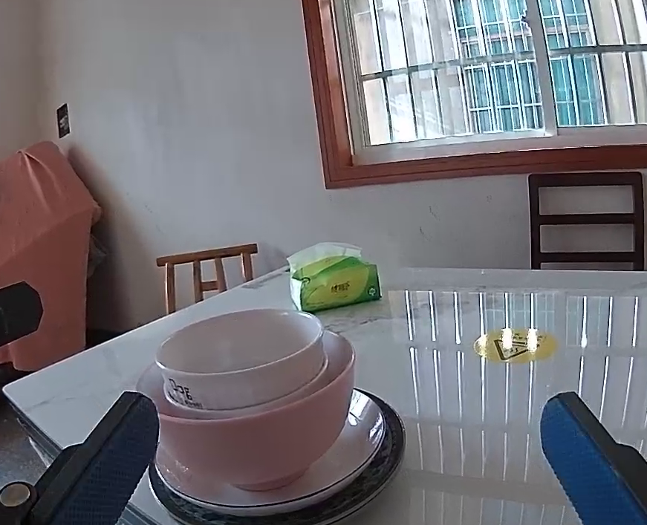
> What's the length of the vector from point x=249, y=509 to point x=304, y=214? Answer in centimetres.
148.7 cm
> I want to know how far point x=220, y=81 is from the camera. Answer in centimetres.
176.0 cm
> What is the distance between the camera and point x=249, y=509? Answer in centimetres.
23.7 cm
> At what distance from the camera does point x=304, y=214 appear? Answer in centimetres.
169.0 cm
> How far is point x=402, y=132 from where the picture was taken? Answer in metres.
1.615 m
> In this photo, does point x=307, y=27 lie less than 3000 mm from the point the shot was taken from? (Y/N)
Y
